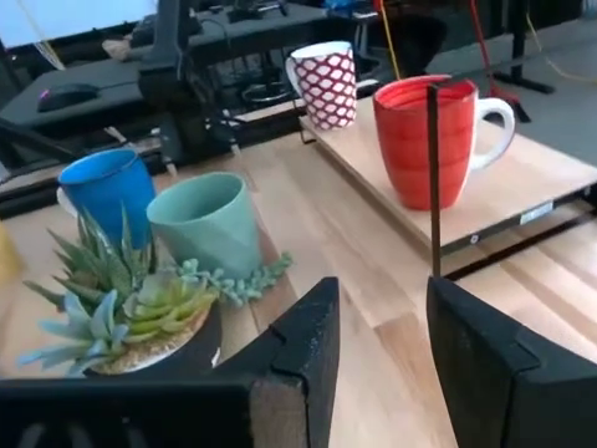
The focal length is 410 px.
Input: Find the true width of the teal mug at (218, 240).
Output: 8 cm
Input: What's the distance to the plant at (107, 266) from the camera position?
Output: 28 cm
Input: depth of the red mug at (406, 143)
Output: 33 cm
